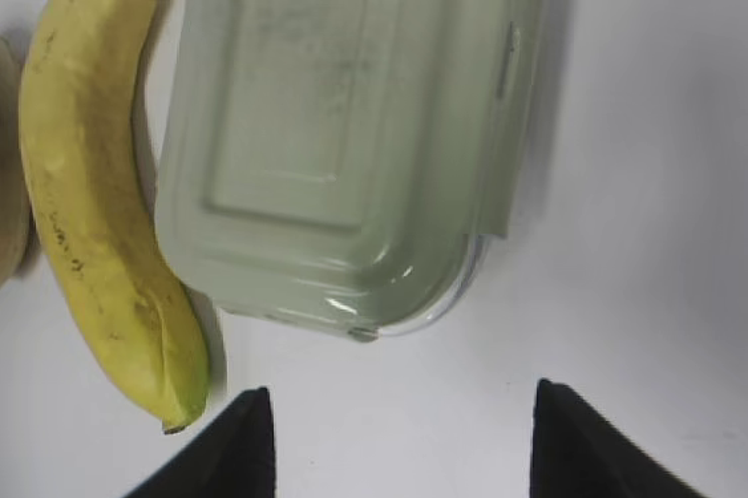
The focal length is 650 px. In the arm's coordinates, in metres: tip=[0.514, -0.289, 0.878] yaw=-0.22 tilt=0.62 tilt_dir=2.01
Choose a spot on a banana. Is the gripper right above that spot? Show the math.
Banana: pixel (92, 214)
Where the gripper would land: (512, 388)
Offset right in the picture ≈ -0.153 m
Offset up in the picture ≈ 0.062 m
Picture right, in the arm's axes = (cos(yaw), sin(yaw)) = (cos(-0.22), sin(-0.22)) = (0.976, -0.218)
Picture up, in the arm's axes = (-sin(yaw), cos(yaw)) = (0.218, 0.976)
Move = offset right × picture right + offset up × picture up = -0.153 × (0.976, -0.218) + 0.062 × (0.218, 0.976) = (-0.136, 0.094) m
Goal = tip + move = (0.514, -0.289) + (-0.136, 0.094) = (0.378, -0.195) m
Distance to move = √((-0.136)² + 0.094²) = 0.165 m
Lined up (within 0.02 m)? 0.165 ≥ 0.02, so no
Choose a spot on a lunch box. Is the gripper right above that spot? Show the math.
Lunch box: pixel (339, 148)
Where the gripper would land: (512, 388)
Offset right in the picture ≈ -0.032 m
Offset up in the picture ≈ 0.067 m
Picture right, in the arm's axes = (cos(yaw), sin(yaw)) = (cos(-0.22), sin(-0.22)) = (0.976, -0.218)
Picture up, in the arm's axes = (-sin(yaw), cos(yaw)) = (0.218, 0.976)
Move = offset right × picture right + offset up × picture up = -0.032 × (0.976, -0.218) + 0.067 × (0.218, 0.976) = (-0.017, 0.072) m
Goal = tip + move = (0.514, -0.289) + (-0.017, 0.072) = (0.497, -0.217) m
Distance to move = √((-0.017)² + 0.072²) = 0.074 m
Lined up (within 0.02 m)? 0.074 ≥ 0.02, so no
